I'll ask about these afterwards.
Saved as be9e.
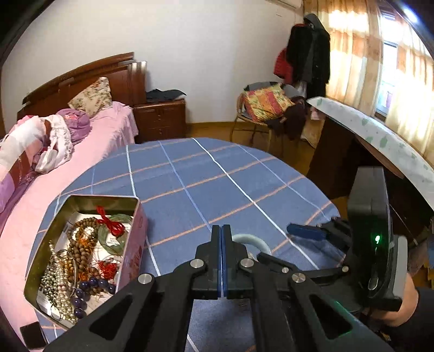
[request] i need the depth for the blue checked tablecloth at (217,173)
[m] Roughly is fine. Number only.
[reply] 0.34
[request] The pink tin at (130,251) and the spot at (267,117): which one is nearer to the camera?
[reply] pink tin at (130,251)
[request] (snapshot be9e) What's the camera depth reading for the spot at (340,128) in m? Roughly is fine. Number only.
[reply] 0.86
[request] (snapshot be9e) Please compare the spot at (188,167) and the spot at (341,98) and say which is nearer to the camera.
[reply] spot at (188,167)
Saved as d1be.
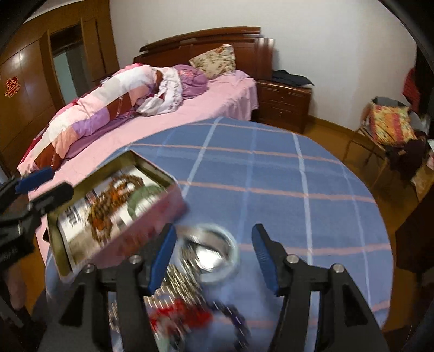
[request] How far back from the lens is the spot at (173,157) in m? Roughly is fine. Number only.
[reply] 0.31
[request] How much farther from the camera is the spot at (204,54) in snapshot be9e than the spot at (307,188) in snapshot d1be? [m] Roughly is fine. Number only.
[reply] 1.27
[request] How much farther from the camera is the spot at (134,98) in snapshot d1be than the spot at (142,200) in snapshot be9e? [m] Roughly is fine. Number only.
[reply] 0.55
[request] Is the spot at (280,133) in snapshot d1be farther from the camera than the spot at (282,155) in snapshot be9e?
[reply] No
